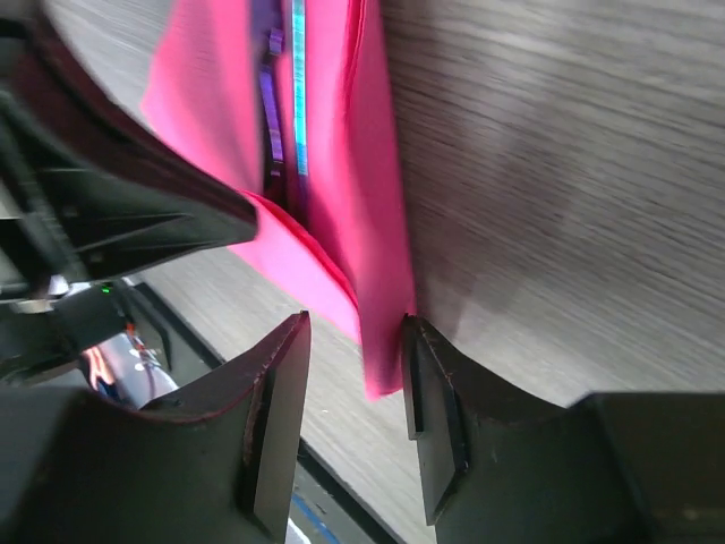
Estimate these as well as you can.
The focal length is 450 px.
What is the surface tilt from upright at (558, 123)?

around 90 deg

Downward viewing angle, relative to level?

around 38 deg

